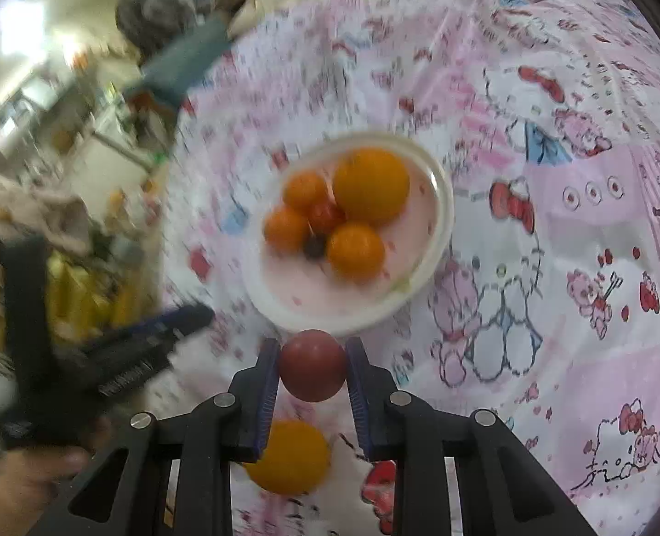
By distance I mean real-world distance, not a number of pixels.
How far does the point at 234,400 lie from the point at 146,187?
8.534ft

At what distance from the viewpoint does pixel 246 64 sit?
42.6 cm

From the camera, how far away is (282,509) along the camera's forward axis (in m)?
0.159

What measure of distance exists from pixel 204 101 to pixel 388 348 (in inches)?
19.77

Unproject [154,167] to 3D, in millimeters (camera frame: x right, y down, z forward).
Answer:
(-1642, -968, 2196)

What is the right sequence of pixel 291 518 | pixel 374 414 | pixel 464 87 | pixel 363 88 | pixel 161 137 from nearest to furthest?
pixel 374 414, pixel 291 518, pixel 464 87, pixel 363 88, pixel 161 137

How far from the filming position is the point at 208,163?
385 millimetres

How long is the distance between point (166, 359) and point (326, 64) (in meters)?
0.420

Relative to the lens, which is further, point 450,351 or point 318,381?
point 450,351

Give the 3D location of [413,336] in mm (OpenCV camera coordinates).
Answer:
(57, 46, 182)

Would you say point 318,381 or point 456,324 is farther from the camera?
point 456,324

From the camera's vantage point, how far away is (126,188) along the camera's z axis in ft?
6.486

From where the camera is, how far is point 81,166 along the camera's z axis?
5.090 ft

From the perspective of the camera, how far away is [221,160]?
36.4 centimetres

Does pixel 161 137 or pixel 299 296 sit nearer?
pixel 299 296

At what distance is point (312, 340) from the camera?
0.359 ft

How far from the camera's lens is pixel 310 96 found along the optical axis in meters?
0.347

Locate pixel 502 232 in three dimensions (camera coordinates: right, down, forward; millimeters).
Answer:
(118, -25, 167)

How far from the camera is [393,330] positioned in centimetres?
19.1

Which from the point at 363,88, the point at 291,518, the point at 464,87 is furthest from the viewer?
the point at 363,88

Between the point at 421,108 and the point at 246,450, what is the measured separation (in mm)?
314

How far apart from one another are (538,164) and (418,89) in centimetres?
15.8

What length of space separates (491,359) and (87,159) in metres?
2.759
